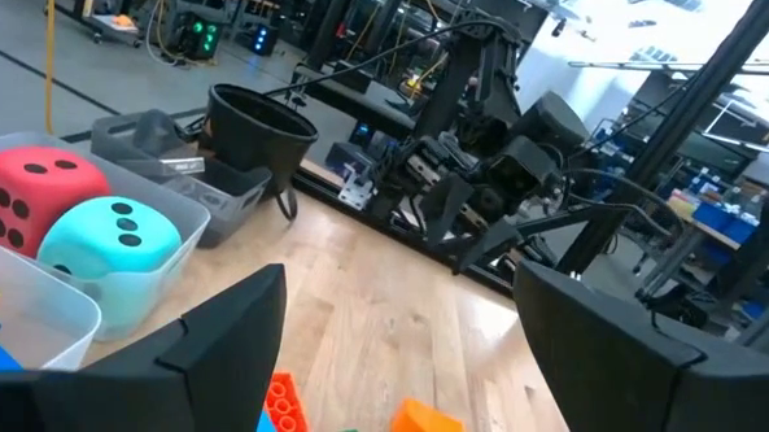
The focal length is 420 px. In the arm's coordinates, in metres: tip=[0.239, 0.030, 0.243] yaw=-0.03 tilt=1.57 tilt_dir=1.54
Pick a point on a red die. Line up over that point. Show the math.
Red die: pixel (31, 180)
Spot straight below the gripper: below the picture
Offset right in the picture ≈ -0.232 m
Offset up in the picture ≈ 0.228 m
Picture right, in the arm's axes = (cos(yaw), sin(yaw)) = (cos(-0.03), sin(-0.03)) = (1.000, -0.030)
Picture up, in the arm's axes = (-sin(yaw), cos(yaw)) = (0.030, 1.000)
Move = offset right * picture right + offset up * picture up = -0.232 * (1.000, -0.030) + 0.228 * (0.030, 1.000) = (-0.225, 0.235) m
Target = tip + move = (0.239, 0.030) + (-0.225, 0.235) = (0.014, 0.265) m
Length of the move = sqrt((-0.225)^2 + 0.235^2) = 0.325 m
Already lined up (within 0.02 m)? 0.325 >= 0.02, so no
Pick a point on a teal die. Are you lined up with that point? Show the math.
Teal die: pixel (112, 241)
Spot straight below the gripper: below the picture
Offset right in the picture ≈ -0.146 m
Offset up in the picture ≈ 0.195 m
Picture right, in the arm's axes = (cos(yaw), sin(yaw)) = (cos(-0.03), sin(-0.03)) = (1.000, -0.030)
Picture up, in the arm's axes = (-sin(yaw), cos(yaw)) = (0.030, 1.000)
Move = offset right * picture right + offset up * picture up = -0.146 * (1.000, -0.030) + 0.195 * (0.030, 1.000) = (-0.140, 0.199) m
Target = tip + move = (0.239, 0.030) + (-0.140, 0.199) = (0.099, 0.229) m
Length of the move = sqrt((-0.140)^2 + 0.199^2) = 0.243 m
Lined up (within 0.02 m)? 0.243 >= 0.02, so no
